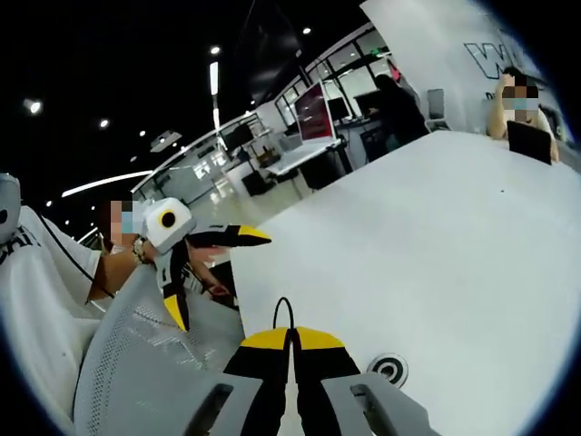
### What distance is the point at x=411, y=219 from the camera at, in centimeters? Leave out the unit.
31.3

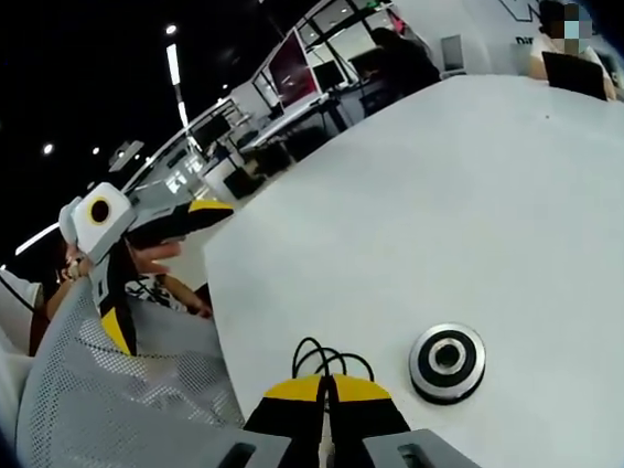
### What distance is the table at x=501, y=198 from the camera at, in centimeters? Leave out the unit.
16.2

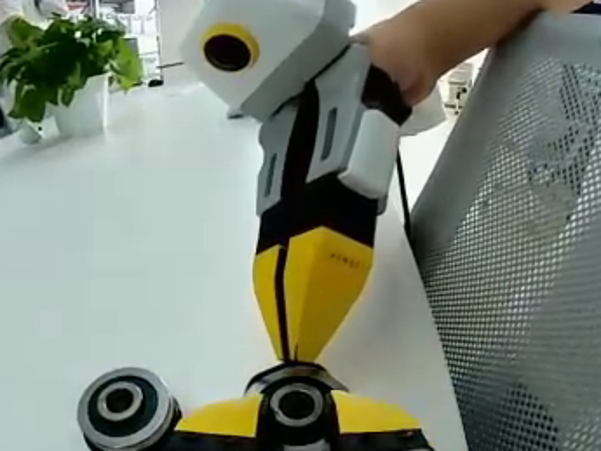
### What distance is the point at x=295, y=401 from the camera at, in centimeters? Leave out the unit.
12.6

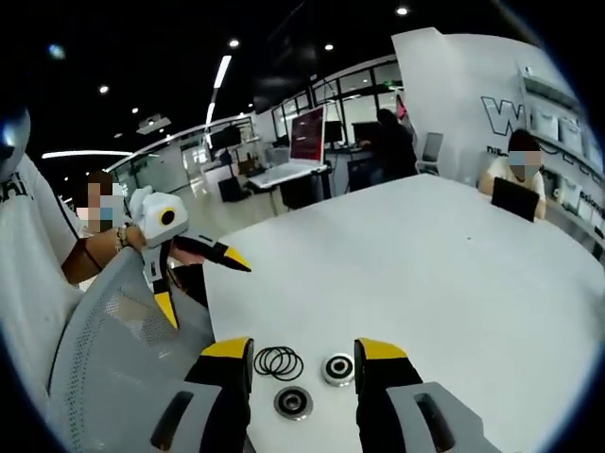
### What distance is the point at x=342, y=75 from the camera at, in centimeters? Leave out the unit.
290.6

